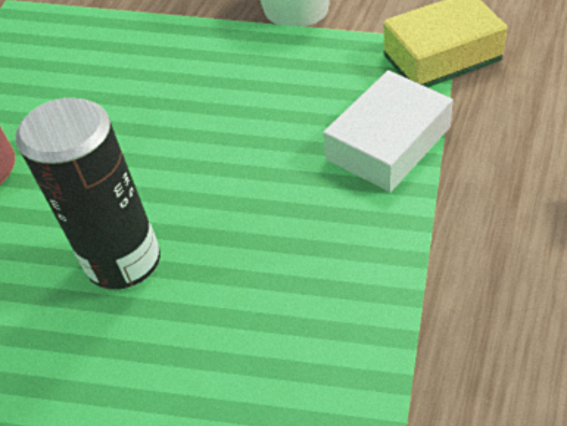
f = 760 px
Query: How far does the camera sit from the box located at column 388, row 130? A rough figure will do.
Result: 58 centimeters
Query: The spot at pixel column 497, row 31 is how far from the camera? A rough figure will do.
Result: 64 centimeters
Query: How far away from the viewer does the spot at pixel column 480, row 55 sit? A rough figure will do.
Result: 66 centimeters
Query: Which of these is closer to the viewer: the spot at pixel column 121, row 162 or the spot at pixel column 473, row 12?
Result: the spot at pixel column 121, row 162
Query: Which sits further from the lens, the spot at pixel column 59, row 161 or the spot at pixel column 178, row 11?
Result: the spot at pixel column 178, row 11
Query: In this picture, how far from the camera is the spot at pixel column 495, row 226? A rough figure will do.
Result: 56 centimeters
